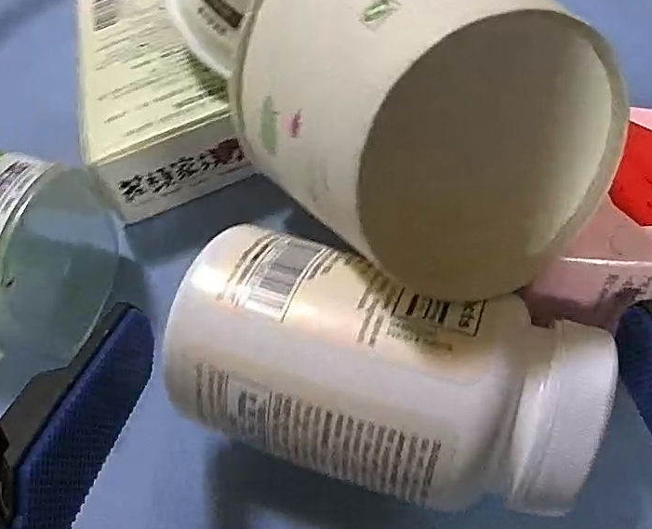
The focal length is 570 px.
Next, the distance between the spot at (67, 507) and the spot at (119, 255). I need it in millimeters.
106

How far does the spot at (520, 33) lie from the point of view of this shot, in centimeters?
7.6

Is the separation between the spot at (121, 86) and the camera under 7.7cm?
no

